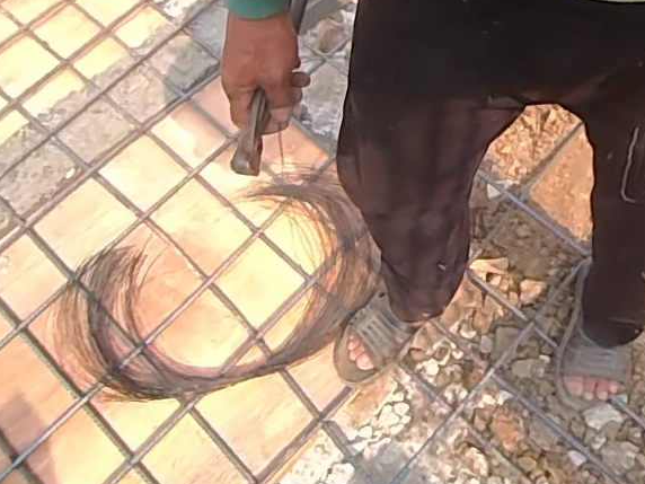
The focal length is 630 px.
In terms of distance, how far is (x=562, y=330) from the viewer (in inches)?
42.67

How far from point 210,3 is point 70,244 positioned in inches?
25.10

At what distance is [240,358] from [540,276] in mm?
562

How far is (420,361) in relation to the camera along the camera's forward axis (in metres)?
1.147

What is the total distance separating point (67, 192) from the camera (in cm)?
129.4

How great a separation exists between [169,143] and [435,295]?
660 millimetres

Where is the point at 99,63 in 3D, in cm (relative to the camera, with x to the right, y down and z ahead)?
(-50.7, -40.6, 144.2)

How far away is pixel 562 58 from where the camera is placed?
1.588 ft

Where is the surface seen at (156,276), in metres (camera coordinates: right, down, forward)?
(-0.312, 0.065, 1.200)

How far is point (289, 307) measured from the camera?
114.7 centimetres

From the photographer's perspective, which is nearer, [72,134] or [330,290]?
[330,290]

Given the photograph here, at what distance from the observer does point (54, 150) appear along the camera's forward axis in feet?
4.374

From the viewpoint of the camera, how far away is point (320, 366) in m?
1.098

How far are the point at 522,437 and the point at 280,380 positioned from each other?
420 mm

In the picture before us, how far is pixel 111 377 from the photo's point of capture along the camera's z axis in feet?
3.642

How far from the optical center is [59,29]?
151.1 cm

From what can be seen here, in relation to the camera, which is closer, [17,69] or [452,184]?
[452,184]

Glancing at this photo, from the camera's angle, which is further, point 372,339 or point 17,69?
point 17,69

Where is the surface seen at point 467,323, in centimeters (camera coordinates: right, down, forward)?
(26.9, 15.0, 116.2)

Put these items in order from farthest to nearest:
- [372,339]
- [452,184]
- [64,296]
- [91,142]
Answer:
1. [91,142]
2. [64,296]
3. [372,339]
4. [452,184]

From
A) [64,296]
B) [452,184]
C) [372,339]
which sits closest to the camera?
[452,184]

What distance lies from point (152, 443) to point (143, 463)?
32 mm

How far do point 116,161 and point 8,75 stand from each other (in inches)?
14.00
